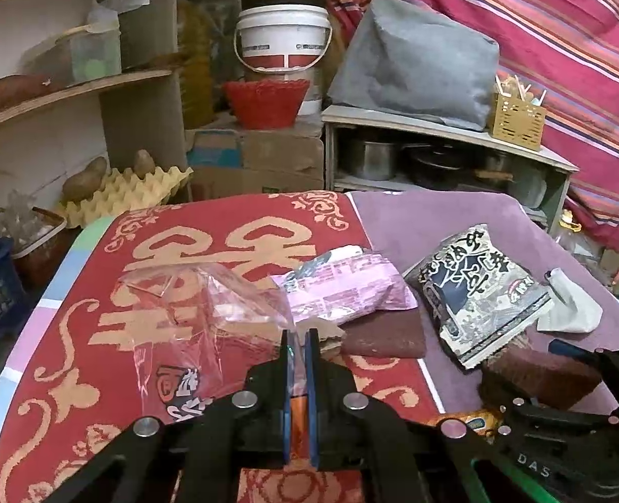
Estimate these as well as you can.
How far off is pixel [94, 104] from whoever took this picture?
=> 0.636m
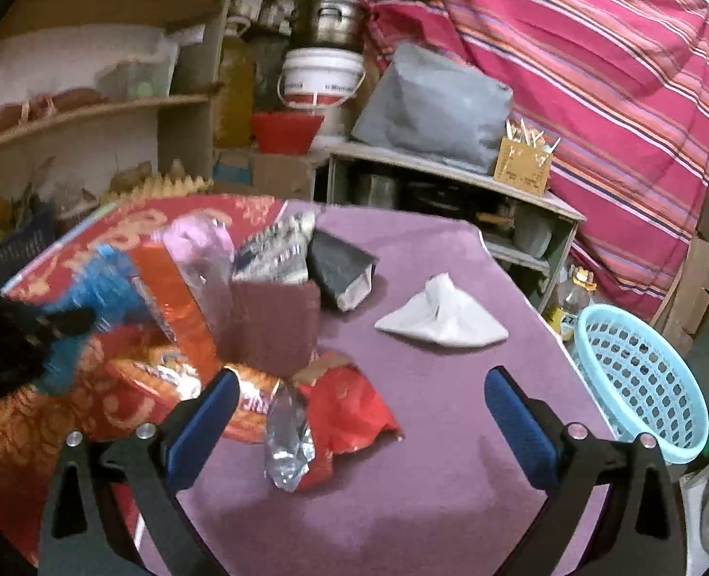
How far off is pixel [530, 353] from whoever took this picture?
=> 0.236m
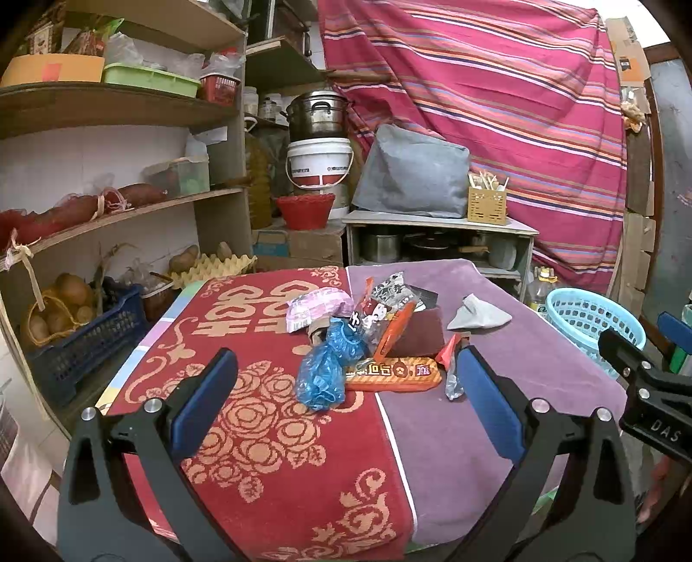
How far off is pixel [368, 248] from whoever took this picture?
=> 1.113m
